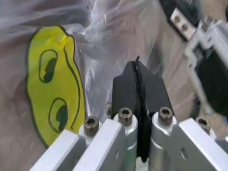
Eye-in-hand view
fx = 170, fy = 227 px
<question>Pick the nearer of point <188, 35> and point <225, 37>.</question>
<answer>Point <225, 37> is closer.</answer>
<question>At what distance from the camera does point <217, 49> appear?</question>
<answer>The camera is 5.4 inches from point <217, 49>.</answer>
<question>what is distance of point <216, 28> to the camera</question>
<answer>Somewhere near 5.6 inches.</answer>
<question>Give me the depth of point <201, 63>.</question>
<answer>Point <201, 63> sits about 6.1 inches away.</answer>
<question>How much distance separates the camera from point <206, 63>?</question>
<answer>Close to 5.9 inches.</answer>
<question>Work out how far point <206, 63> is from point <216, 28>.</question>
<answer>About 0.9 inches apart.</answer>
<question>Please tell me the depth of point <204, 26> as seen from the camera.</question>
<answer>Estimated at 6.1 inches.</answer>
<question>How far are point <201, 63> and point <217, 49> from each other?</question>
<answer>Best guess: 0.8 inches.</answer>
